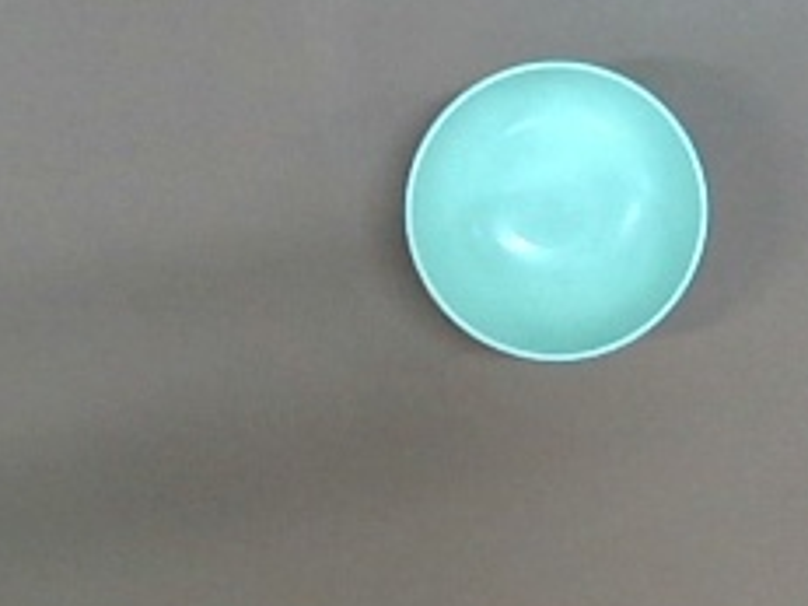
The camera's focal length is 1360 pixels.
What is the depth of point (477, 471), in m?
0.66
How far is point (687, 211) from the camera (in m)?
0.62
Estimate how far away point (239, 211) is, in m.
0.65
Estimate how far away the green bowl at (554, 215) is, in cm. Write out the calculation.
Physical size ≈ 13.7 cm
Opposite edges: (407, 211), (704, 211)
Size in pixels = 704 - 407 = 297 px
Distance from the camera = focal length × physical size / size in pixels = 1360 × 13.7 / 297 = 62.7 cm
